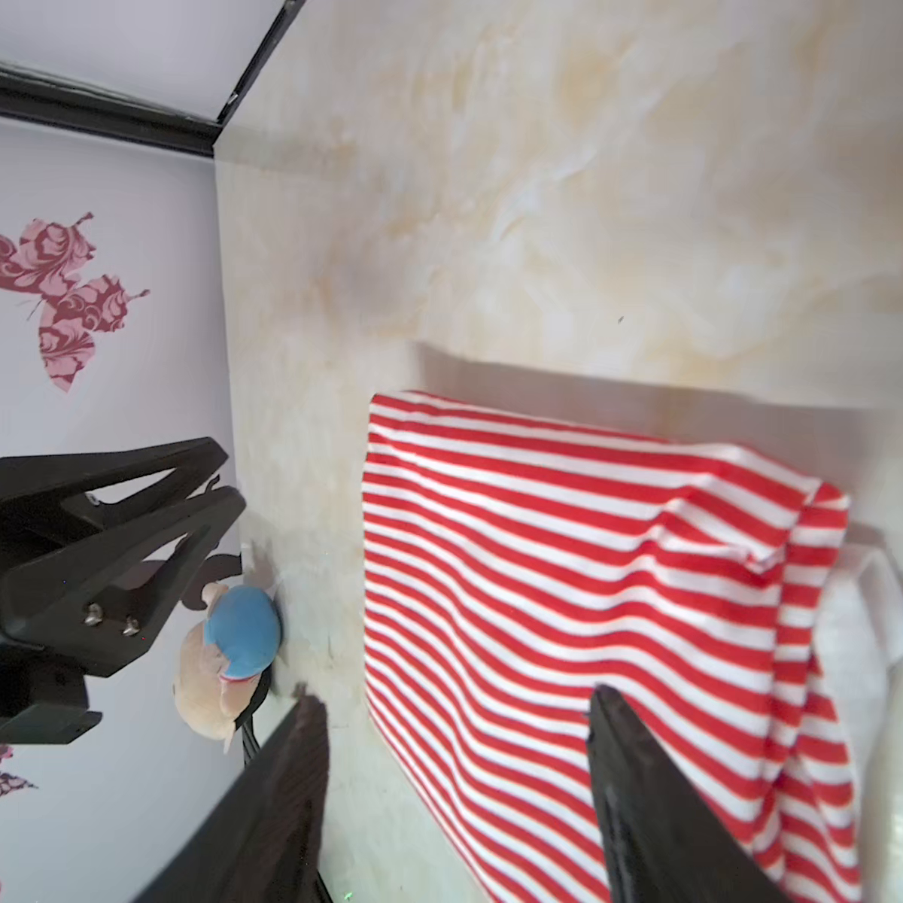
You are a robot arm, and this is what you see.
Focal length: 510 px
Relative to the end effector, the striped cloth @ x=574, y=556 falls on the right.
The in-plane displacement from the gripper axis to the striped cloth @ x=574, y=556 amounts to 3.7 centimetres to the right and 2.2 centimetres down.
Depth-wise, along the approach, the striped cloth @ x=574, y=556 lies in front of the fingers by 7.4 centimetres.
